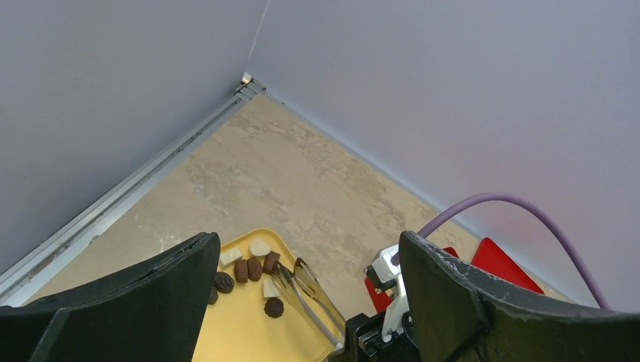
**Robot, how far forward along the tool axis is the yellow tray @ (243, 335) from your fingertips? Measure in cm.**
In the gripper's forward direction, the gap from the tips to the yellow tray @ (243, 335) measures 6 cm.

**How far in front of the end effector tip, along its axis, is the chocolate @ (254, 265)? Measure in cm.**
Along the gripper's pointing direction, the chocolate @ (254, 265) lies ahead of the fingertips by 16 cm.

**Would you need to slide right to line up with the chocolate @ (254, 265)?**
no

**The yellow tray @ (243, 335) left of the gripper?**
yes

